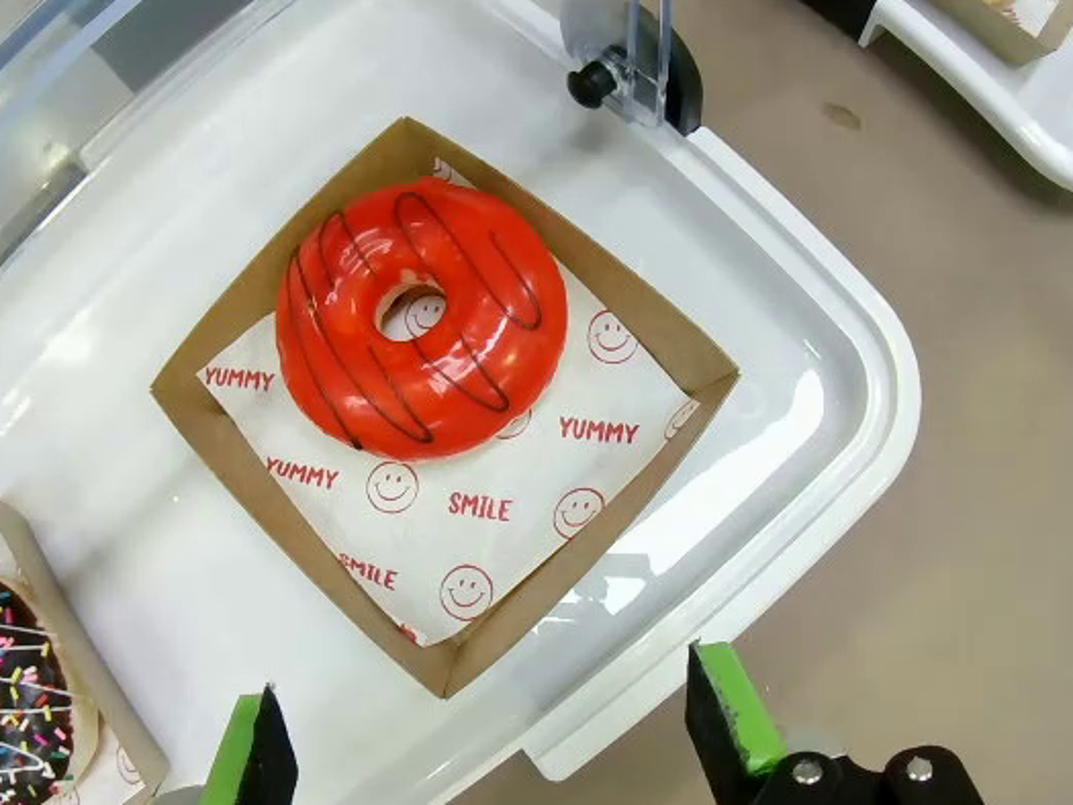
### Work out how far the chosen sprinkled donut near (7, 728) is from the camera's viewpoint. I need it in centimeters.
About 23.3 cm.

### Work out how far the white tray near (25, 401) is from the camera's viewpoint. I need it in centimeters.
About 27.1 cm.

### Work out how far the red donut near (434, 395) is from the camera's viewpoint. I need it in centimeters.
About 21.6 cm.

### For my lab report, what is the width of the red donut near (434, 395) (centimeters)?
About 8.9 cm.

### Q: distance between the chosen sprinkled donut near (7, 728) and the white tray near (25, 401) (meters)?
About 0.133 m.

